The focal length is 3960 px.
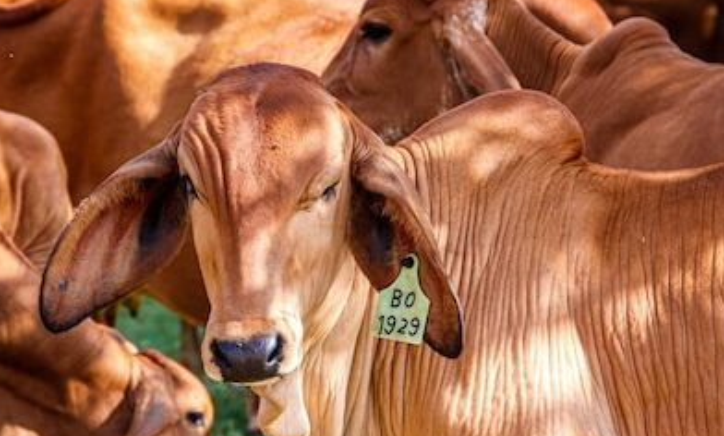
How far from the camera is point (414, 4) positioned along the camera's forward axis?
1251 centimetres

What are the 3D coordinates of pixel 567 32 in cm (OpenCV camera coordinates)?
(72, -65, 1378)

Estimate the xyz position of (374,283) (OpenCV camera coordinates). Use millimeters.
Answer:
(26, 141, 8504)

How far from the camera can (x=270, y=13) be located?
14.5 m

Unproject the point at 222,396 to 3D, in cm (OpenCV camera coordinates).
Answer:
(-61, 78, 1737)

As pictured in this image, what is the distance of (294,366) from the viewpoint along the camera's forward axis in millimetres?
8103

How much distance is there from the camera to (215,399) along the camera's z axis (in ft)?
56.5

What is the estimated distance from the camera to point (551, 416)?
8.68m

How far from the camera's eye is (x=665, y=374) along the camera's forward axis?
29.0 ft

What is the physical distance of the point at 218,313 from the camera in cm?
806

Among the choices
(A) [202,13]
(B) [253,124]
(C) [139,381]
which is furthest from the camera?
(A) [202,13]

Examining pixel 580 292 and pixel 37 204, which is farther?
pixel 37 204

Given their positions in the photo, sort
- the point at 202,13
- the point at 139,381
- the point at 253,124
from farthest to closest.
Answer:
the point at 202,13
the point at 139,381
the point at 253,124

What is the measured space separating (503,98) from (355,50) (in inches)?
130

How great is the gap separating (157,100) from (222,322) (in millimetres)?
6645

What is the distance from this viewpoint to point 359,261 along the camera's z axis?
28.0 ft

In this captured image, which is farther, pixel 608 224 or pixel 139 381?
pixel 139 381

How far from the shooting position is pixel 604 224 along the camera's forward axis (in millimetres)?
9137

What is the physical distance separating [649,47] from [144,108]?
2.49 m

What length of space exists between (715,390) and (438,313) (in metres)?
0.73

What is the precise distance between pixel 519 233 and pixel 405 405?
509mm

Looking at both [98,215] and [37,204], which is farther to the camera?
[37,204]

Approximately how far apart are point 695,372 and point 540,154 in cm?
73
